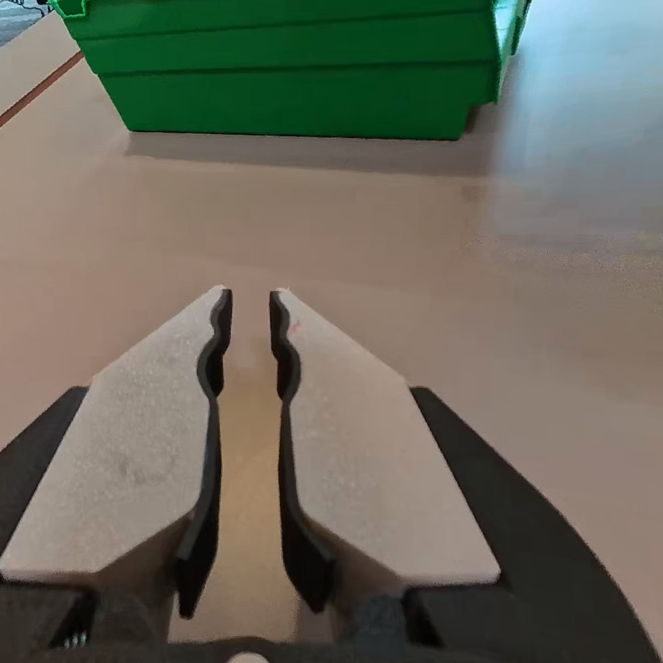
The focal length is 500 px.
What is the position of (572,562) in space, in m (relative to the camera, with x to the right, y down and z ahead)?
(0.030, 0.030, 0.071)

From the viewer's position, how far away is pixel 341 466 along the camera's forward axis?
8.0 cm

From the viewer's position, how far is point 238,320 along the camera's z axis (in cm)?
25.6

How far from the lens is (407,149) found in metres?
0.333

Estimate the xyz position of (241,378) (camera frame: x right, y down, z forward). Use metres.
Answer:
(-0.044, 0.023, 0.232)

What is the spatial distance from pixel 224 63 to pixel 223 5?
37mm

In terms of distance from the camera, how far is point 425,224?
11.29 inches

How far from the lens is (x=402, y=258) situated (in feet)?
0.891

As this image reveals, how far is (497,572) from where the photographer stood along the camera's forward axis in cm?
6.8

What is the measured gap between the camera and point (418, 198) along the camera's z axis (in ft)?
0.989

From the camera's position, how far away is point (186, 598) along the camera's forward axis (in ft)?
0.542

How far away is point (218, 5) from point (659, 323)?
282 millimetres

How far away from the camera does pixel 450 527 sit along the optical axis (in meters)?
0.073

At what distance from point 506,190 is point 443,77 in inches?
2.91

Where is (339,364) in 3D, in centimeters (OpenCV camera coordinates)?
(0.1, 0.7, 10.2)
